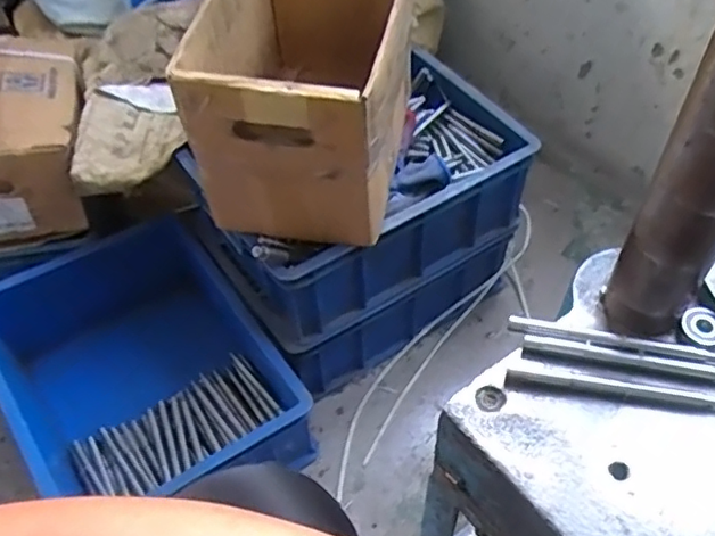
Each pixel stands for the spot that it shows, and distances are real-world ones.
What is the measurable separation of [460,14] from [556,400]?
1.100 metres

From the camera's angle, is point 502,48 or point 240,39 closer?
point 240,39

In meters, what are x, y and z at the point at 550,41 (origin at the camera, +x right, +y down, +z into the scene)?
(0.355, -0.411, 1.228)

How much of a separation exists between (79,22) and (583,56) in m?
0.927

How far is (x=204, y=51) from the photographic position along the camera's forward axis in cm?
73.2

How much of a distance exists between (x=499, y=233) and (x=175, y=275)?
1.624 ft

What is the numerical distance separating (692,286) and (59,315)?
89.2 cm

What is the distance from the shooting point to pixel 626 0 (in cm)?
106.5

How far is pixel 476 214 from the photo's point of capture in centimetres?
89.7

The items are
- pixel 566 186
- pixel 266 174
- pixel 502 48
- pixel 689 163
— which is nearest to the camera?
pixel 689 163

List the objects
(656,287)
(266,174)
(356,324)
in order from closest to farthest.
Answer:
(656,287), (266,174), (356,324)

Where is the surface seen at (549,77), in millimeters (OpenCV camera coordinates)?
(361, -353, 1250)

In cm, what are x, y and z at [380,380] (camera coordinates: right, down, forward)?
(3.6, 16.9, 98.5)

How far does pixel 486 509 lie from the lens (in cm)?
48.7

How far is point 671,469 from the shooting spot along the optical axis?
42.4 centimetres

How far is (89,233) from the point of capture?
39.50 inches

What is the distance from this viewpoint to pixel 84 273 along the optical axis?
1019mm

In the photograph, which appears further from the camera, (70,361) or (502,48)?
(502,48)

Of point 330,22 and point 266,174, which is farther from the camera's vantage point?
point 330,22

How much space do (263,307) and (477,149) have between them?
0.375m

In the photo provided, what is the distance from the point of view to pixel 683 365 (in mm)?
467

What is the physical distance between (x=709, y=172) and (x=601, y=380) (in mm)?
166

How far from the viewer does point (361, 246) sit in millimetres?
781
